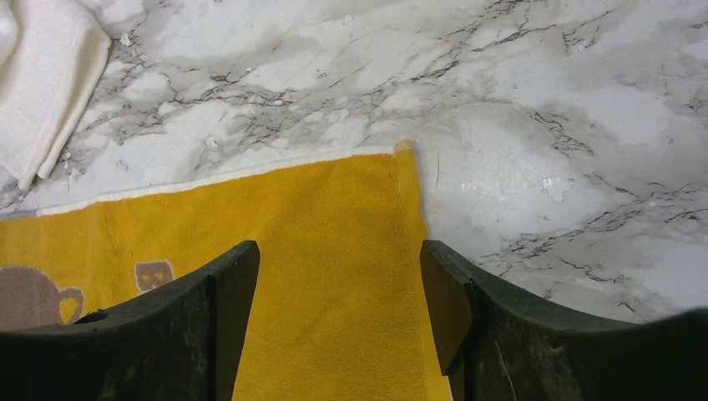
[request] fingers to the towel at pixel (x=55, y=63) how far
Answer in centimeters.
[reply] 31.8
